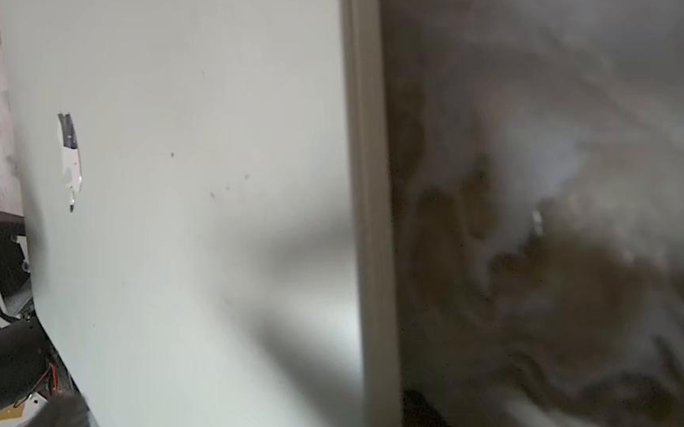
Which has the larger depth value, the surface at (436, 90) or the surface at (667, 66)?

The surface at (436, 90).

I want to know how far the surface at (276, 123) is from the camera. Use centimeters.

Approximately 8.8 centimeters.

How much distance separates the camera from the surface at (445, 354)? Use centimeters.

Approximately 10.9 centimeters.

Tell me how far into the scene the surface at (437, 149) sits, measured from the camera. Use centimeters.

Approximately 9.3 centimeters.

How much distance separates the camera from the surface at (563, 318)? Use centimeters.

Approximately 8.9 centimeters.

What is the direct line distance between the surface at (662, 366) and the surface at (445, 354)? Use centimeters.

Approximately 3.5 centimeters.

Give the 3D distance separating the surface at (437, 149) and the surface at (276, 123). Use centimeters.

Approximately 2.7 centimeters.

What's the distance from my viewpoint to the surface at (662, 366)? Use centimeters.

Approximately 8.1 centimeters.

